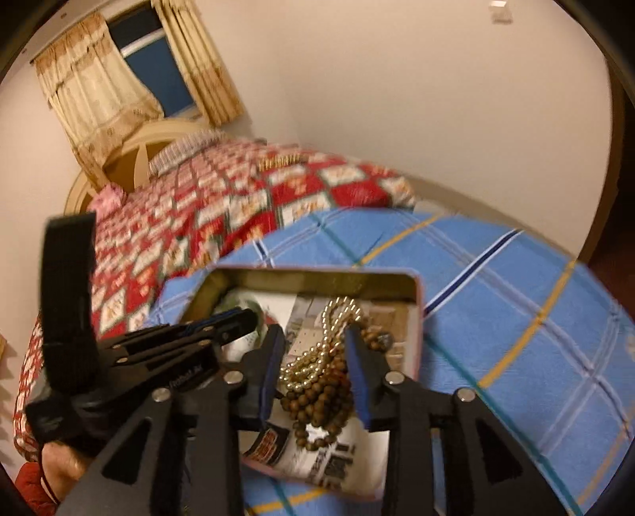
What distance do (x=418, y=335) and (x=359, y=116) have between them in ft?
5.191

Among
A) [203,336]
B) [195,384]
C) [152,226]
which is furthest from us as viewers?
[152,226]

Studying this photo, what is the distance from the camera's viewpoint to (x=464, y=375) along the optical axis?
0.134 meters

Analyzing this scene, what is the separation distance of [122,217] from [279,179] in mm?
1105

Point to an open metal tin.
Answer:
[413, 318]

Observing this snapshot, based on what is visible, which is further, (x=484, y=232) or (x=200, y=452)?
(x=484, y=232)

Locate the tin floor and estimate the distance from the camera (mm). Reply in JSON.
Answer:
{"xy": [341, 453], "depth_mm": 126}

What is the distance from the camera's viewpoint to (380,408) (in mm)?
68

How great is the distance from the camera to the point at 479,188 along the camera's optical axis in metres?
0.930

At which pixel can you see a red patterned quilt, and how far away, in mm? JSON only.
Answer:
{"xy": [238, 199], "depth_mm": 422}

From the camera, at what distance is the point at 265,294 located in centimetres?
24.5

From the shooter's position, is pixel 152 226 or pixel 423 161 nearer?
pixel 152 226

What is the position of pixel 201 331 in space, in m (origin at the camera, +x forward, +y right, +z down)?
(0.129, -0.064, 0.036)

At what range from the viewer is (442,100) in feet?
2.562

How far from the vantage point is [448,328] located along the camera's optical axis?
163 mm

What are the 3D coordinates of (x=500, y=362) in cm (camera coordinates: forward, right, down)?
(12.5, 13.6, 6.6)

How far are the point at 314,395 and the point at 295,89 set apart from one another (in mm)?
2157

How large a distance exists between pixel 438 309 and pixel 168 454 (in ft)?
0.647

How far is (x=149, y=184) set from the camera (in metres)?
1.456

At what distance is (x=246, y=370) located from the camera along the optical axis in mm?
84

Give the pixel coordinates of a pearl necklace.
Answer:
[318, 357]
